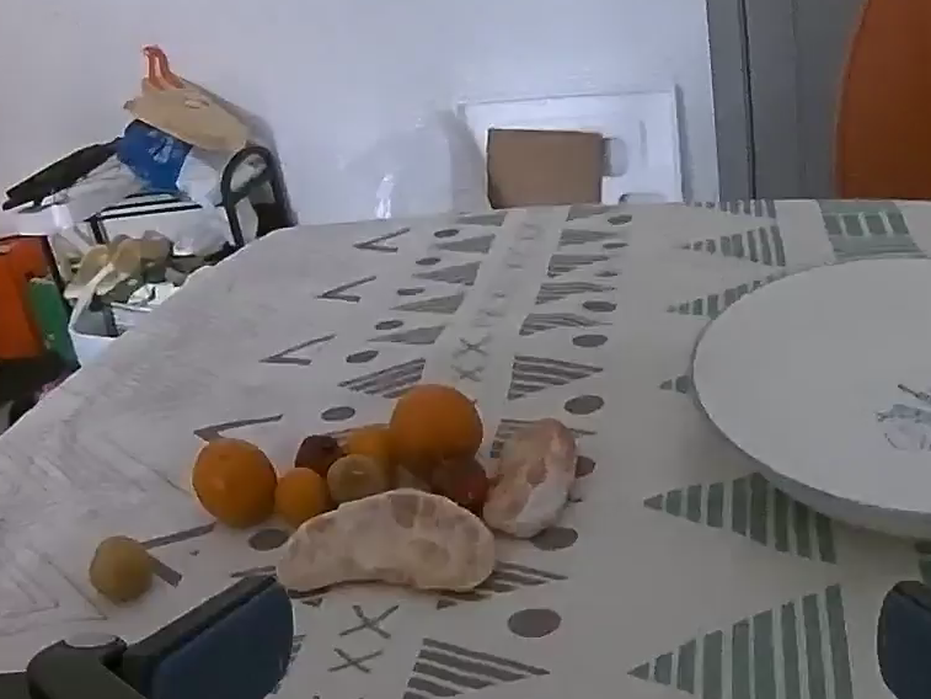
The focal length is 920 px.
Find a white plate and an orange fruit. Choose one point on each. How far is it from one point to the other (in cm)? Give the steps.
White plate: at (919, 399), depth ≈ 40.5 cm
Orange fruit: at (235, 483), depth ≈ 37.8 cm
Offset across the image ≈ 30.8 cm
Depth offset = 40.5 − 37.8 = 2.7 cm
Distance = √(offset across the image² + depth offset²) = √(30.8² + 2.7²) = 30.9 cm
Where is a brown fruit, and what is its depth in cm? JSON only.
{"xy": [119, 571], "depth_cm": 34.5}
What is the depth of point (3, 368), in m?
2.276
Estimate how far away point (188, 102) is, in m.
1.908
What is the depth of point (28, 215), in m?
1.976
